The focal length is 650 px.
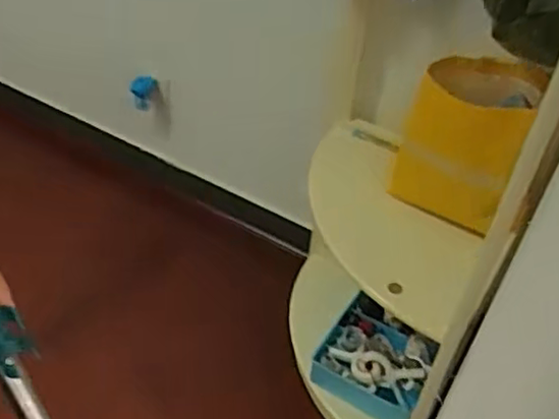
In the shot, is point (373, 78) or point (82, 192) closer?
point (373, 78)

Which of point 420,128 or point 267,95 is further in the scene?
point 267,95

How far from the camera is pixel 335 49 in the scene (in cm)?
155.7

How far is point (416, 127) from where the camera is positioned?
1.063m

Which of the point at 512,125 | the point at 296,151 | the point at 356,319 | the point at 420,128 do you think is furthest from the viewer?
the point at 296,151

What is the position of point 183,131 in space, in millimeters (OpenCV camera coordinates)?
(-286, -232, 1930)

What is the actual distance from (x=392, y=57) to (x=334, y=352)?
690 millimetres

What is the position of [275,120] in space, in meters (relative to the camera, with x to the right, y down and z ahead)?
(-0.012, -0.259, 1.887)

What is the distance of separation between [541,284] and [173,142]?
4.662ft

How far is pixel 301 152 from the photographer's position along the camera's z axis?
6.437 feet

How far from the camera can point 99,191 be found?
1.909 metres

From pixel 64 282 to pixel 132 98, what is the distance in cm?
56.2

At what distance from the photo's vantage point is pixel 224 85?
1.765 m

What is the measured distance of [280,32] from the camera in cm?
153.8

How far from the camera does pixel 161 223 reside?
5.981 feet

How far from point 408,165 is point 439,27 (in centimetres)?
42.9

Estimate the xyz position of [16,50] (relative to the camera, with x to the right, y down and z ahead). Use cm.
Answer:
(-69.0, -41.8, 169.4)

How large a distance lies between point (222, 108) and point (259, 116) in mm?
113

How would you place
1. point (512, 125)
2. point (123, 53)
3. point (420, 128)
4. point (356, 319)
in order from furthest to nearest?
1. point (123, 53)
2. point (356, 319)
3. point (420, 128)
4. point (512, 125)

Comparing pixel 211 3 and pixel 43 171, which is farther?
pixel 43 171

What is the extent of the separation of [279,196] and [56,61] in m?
0.815

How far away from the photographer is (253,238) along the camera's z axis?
1.648 metres

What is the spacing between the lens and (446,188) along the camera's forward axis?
107.1 centimetres
